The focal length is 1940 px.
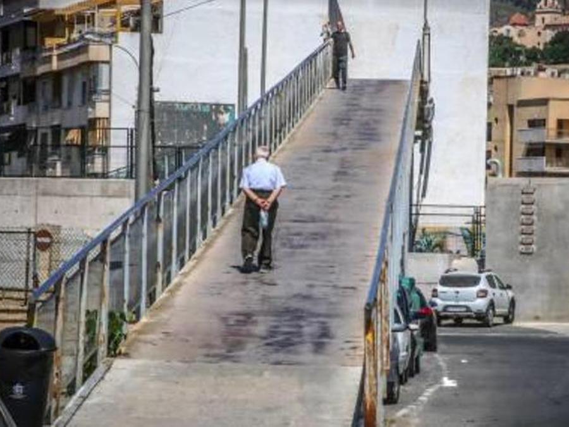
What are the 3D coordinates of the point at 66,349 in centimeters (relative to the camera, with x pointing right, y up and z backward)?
(-196, -122, -1744)

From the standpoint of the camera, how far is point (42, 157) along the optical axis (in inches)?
2094

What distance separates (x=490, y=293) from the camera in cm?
5199

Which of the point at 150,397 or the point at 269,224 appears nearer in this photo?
the point at 150,397

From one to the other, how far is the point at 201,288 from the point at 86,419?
6.03 meters

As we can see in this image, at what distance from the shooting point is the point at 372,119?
42164 millimetres

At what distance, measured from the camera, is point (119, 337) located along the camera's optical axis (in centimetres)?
1970

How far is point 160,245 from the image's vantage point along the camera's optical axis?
22368 mm

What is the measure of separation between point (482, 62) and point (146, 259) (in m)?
57.4

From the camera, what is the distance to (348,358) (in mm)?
19024

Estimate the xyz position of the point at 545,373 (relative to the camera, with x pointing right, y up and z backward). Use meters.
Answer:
(3.86, -2.37, -28.68)

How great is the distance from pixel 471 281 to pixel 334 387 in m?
33.6

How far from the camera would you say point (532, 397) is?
2463cm

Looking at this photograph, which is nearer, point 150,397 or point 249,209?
point 150,397

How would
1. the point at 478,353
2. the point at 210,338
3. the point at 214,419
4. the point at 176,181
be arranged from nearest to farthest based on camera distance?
the point at 214,419
the point at 210,338
the point at 176,181
the point at 478,353

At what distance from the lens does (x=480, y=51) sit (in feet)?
256

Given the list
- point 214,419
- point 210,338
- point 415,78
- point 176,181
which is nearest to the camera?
point 214,419

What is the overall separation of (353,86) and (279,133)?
46.2ft

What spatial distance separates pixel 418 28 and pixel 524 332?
3080cm

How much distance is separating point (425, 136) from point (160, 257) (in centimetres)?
4756

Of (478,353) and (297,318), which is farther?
(478,353)

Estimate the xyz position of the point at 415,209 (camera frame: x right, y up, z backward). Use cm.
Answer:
(474, 16, -7006)

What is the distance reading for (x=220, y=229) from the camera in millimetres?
27345
